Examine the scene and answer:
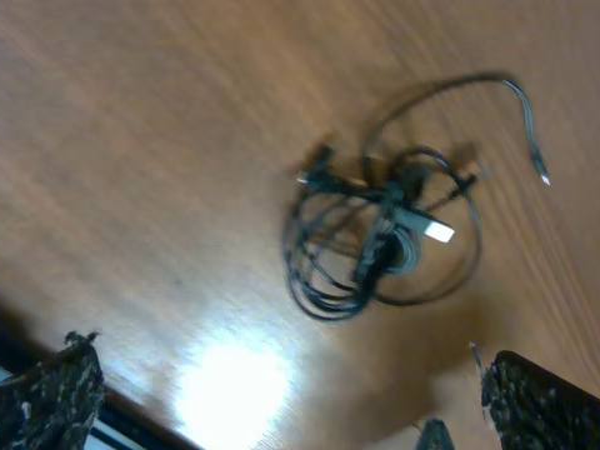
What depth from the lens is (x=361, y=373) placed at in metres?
0.352

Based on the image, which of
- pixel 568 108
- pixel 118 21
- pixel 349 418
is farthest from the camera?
pixel 349 418

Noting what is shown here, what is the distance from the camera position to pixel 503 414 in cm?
9.0

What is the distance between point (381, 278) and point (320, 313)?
0.183ft

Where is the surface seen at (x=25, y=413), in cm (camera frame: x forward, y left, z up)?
(6.8, 4.6, -3.2)

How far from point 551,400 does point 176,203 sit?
0.777 feet

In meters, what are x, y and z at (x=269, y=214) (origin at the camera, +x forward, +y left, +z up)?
(0.284, 0.021, 0.007)

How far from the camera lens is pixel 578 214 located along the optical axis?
1.126 ft

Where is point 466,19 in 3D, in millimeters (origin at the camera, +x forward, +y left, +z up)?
(267, -111, 137)

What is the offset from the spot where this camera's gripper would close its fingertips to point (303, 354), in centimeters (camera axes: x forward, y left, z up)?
(23.6, -0.3, -7.2)

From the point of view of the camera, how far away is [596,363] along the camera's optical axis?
0.416m

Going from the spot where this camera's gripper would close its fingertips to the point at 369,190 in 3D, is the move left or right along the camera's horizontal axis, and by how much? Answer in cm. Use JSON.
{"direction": "right", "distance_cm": 5.0}

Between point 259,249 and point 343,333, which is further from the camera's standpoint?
point 343,333

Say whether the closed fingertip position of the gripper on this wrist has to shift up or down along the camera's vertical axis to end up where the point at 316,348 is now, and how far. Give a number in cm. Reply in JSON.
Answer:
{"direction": "down", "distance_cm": 6.7}

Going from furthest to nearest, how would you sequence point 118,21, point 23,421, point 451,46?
point 451,46 > point 118,21 > point 23,421

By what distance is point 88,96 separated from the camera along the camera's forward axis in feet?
0.773

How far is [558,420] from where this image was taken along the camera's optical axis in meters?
0.072

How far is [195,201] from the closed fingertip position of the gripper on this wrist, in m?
0.195

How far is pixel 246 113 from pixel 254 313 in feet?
0.483

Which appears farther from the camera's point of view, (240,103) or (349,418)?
(349,418)

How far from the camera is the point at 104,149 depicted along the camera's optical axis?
24.7cm

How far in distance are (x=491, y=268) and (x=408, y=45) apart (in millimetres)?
196

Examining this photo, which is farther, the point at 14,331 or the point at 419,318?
the point at 419,318

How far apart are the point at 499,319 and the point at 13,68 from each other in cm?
40.6

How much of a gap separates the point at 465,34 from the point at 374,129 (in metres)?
0.087

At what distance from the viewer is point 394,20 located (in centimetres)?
25.8

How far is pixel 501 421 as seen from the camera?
9.1 cm
